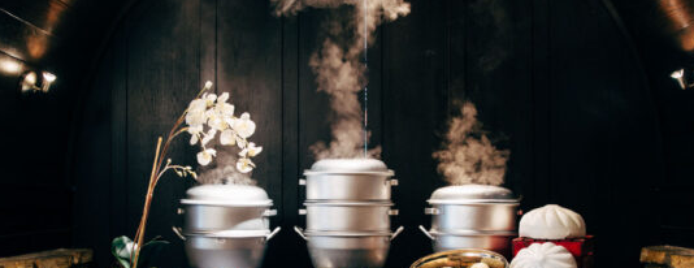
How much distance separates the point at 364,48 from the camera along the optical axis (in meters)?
4.71

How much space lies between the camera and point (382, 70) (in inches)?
185

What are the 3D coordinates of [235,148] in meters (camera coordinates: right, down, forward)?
(-0.73, 0.10, 4.72)

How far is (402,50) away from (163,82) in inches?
63.3

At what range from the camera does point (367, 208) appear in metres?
4.02

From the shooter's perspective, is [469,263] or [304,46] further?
[304,46]

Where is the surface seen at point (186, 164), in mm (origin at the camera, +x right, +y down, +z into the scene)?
(-1052, 199, 4746)

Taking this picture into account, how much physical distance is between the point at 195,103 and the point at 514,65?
6.84 feet

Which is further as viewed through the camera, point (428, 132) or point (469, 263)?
point (428, 132)

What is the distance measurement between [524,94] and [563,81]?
266 millimetres

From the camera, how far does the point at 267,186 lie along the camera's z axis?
470cm

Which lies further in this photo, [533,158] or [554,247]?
[533,158]

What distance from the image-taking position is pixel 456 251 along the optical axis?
3.89 m

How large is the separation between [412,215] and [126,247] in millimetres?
1777

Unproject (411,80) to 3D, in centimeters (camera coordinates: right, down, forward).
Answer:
(42, -35, 468)

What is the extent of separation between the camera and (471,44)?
4.66 meters

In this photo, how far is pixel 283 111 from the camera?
472 cm

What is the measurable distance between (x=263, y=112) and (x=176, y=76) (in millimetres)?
640

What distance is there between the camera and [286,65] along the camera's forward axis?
4.74 m

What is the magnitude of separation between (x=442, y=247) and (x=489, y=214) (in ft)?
1.10

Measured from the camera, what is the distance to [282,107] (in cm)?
473
